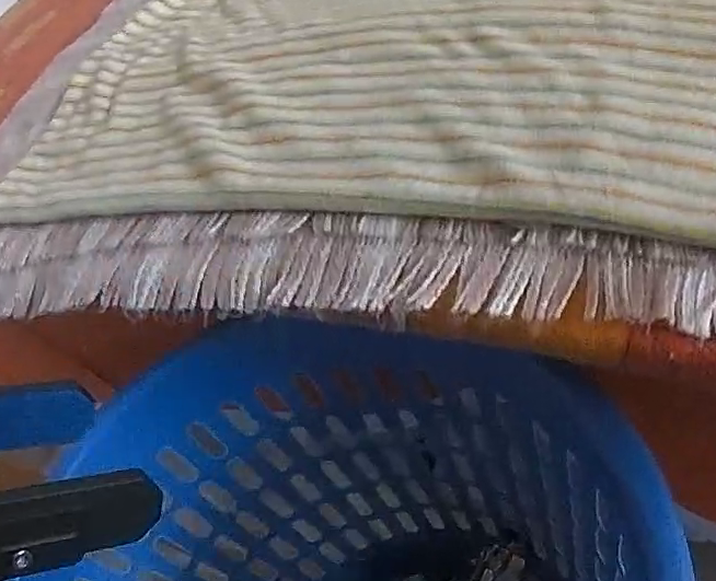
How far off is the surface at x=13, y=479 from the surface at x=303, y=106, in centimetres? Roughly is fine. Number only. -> 62
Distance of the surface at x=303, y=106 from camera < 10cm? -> No.
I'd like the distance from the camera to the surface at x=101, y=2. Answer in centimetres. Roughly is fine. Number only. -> 51
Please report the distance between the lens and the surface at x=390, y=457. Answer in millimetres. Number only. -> 320
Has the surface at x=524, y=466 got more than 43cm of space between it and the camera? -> No.
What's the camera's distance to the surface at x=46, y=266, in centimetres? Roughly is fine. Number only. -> 25
